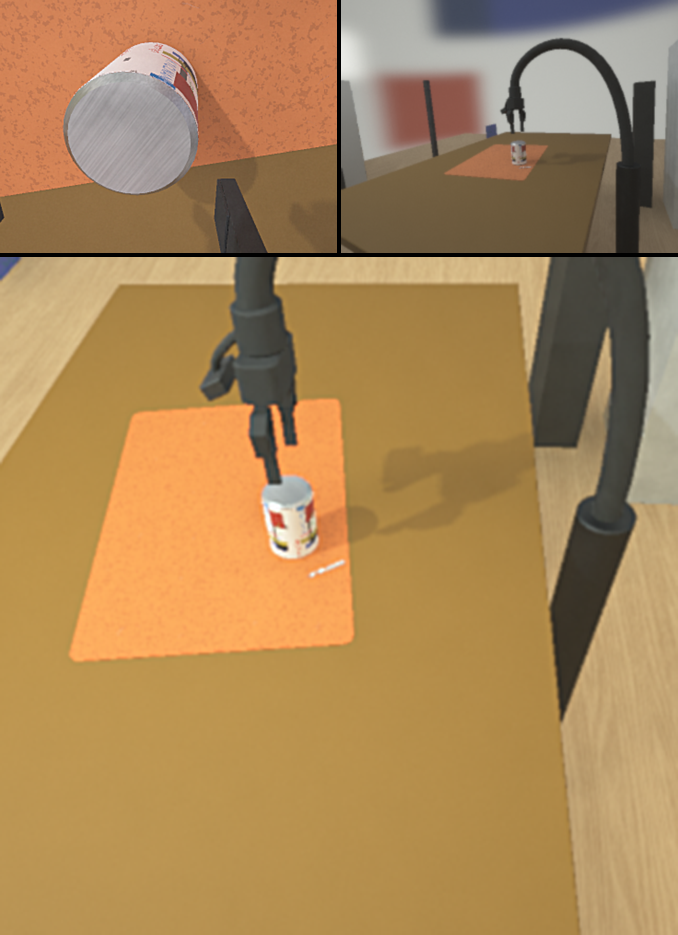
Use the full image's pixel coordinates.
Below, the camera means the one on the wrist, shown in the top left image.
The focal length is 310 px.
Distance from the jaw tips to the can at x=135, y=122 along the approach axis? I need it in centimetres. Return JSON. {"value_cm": 5}
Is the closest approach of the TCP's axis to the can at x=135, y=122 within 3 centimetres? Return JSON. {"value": true}
